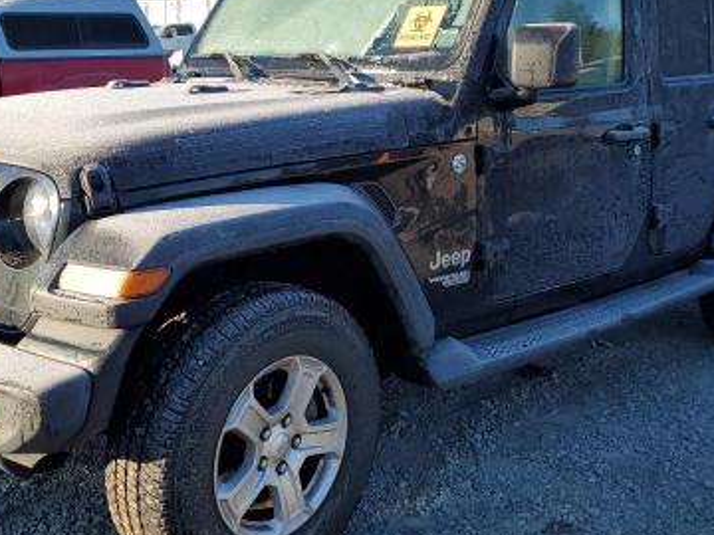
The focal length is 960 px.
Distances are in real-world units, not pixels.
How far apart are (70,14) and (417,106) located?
8560 mm

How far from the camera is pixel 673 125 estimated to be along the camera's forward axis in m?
4.34

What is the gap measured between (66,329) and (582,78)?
7.69 feet

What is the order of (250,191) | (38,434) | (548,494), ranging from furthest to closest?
(548,494), (250,191), (38,434)

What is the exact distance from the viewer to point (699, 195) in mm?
4609

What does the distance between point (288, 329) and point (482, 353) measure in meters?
0.99

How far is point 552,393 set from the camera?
448cm

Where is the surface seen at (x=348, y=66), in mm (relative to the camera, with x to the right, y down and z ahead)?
(-34, -748, 3561)

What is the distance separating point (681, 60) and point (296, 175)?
232 cm

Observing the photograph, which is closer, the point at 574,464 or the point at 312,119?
the point at 312,119

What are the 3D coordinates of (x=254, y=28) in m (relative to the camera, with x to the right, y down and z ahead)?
(-0.45, -1.05, 4.18)

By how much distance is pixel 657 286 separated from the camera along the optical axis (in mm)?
4497

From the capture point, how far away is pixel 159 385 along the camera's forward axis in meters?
2.58

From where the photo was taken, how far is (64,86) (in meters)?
10.2

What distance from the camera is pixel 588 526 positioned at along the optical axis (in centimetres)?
331

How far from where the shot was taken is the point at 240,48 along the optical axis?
4158 mm

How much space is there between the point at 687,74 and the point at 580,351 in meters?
1.49

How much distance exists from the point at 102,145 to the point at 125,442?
0.82 meters

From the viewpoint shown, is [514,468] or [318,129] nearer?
[318,129]

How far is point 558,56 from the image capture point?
3.27 metres

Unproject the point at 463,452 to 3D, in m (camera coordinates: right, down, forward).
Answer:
(0.42, 0.74, 3.85)

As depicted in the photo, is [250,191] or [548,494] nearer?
[250,191]

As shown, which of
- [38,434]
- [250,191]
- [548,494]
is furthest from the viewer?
[548,494]
